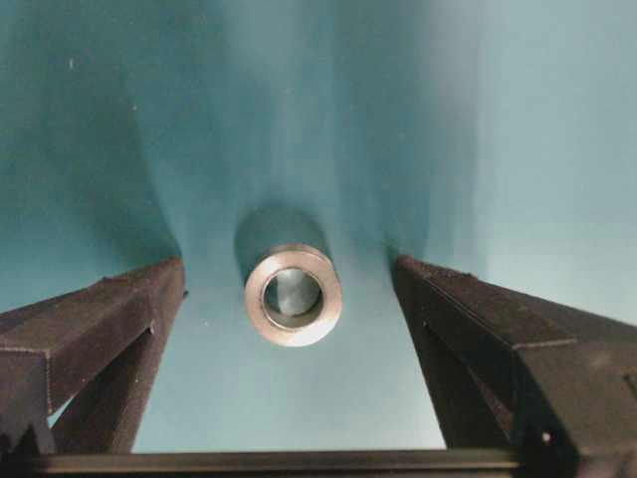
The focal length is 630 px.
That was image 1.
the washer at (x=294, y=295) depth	6.8 inches
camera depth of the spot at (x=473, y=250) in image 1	6.8 inches
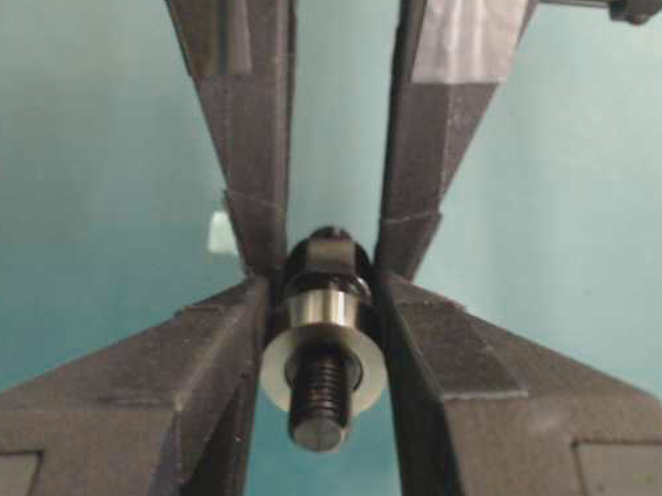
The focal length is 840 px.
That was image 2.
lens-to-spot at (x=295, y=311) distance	6.3 inches
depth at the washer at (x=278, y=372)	6.3 inches
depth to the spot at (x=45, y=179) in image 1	6.6 inches
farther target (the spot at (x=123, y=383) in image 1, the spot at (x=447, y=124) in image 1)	the spot at (x=447, y=124) in image 1
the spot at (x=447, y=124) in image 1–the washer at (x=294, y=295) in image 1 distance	2.4 inches
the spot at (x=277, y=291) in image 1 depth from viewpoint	6.8 inches
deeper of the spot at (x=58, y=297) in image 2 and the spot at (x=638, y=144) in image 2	the spot at (x=638, y=144) in image 2
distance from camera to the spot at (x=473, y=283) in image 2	10.2 inches
